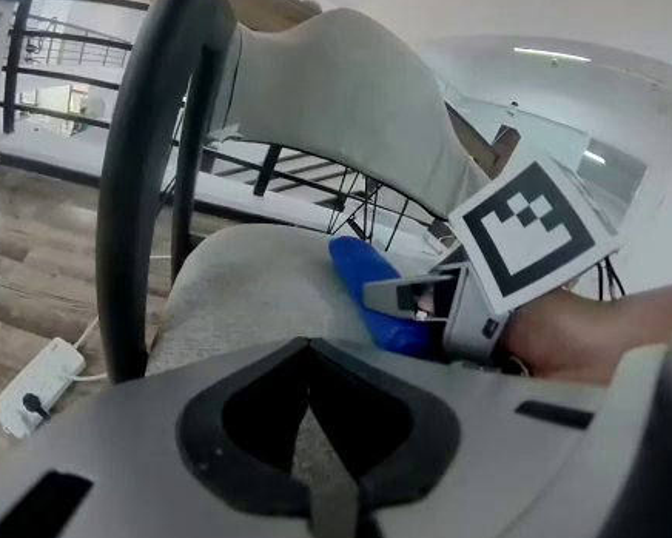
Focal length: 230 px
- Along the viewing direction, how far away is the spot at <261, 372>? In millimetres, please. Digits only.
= 78
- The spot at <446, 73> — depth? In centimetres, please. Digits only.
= 287.7
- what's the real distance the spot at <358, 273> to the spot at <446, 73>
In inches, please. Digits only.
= 177.0
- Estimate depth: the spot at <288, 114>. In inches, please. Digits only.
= 10.6
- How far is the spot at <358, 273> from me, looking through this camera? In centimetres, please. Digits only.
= 23.8
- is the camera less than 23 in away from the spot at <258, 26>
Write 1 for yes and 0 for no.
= 1
